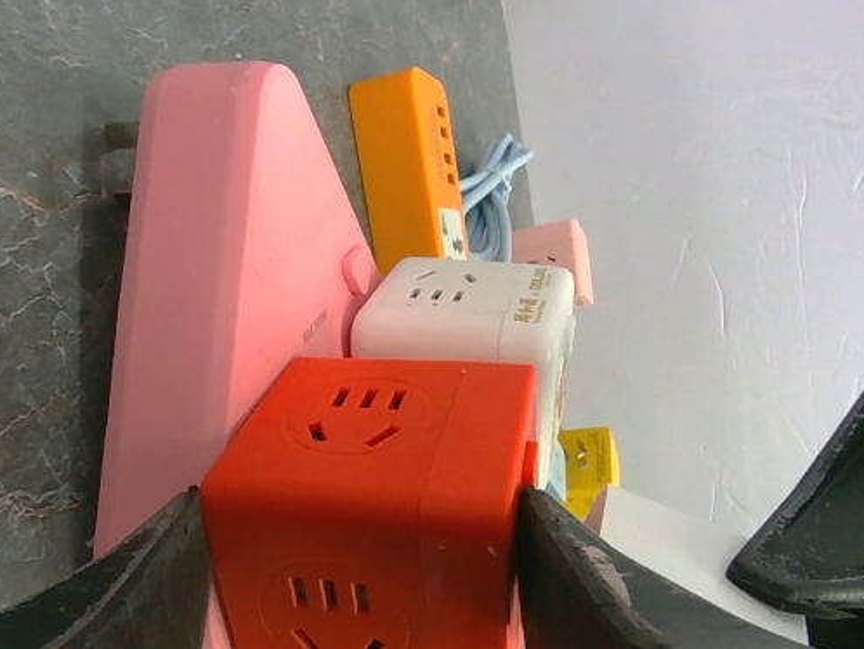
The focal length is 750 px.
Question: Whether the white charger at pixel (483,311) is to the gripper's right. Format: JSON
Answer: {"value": true}

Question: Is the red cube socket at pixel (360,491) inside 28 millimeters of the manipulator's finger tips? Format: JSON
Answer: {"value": true}

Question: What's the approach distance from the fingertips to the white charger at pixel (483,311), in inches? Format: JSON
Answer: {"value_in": 2.7}

